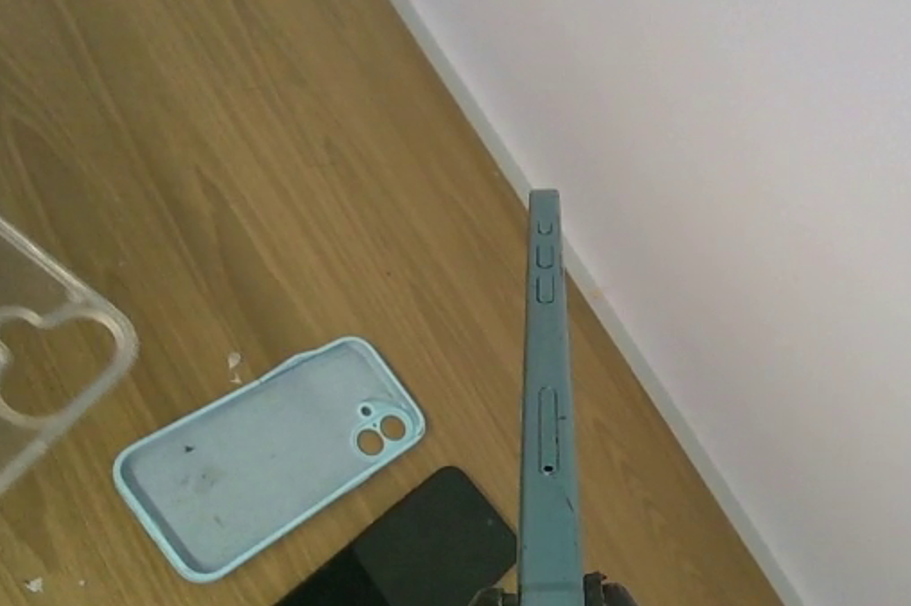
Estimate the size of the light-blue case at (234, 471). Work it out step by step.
Physical span ≈ 15.4 cm
Opposite edges: (148, 530), (388, 368)
Span in the image = √((388 − 148)² + (530 − 368)²) = 290 px
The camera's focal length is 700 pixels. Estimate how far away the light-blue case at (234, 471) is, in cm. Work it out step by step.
Depth = focal length × physical span ÷ span in the image = 700 × 15.4 ÷ 290 = 37.2 cm
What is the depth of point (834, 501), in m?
0.503
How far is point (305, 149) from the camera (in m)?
0.460
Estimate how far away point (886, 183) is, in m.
0.395
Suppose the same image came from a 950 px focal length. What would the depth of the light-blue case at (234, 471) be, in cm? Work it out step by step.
Depth = focal length × physical span ÷ span in the image = 950 × 15.4 ÷ 290 = 50.4 cm
